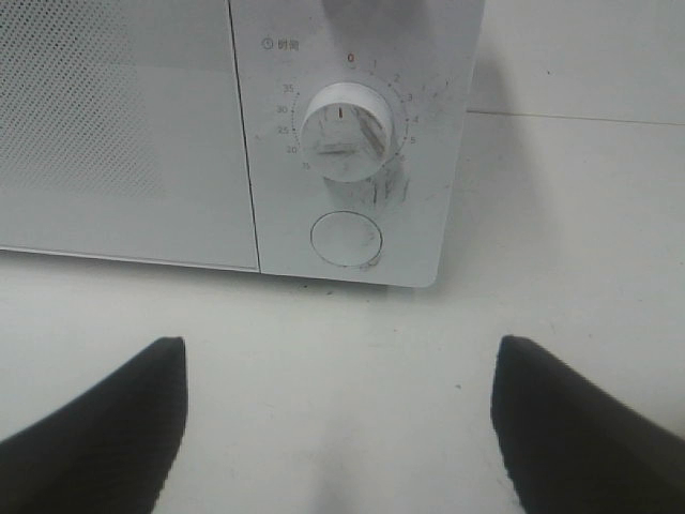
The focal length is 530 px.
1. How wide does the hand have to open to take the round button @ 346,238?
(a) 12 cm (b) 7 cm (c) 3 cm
c
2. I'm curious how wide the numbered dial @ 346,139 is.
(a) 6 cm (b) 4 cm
b
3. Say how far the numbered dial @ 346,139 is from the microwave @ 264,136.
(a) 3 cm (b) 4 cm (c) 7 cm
b
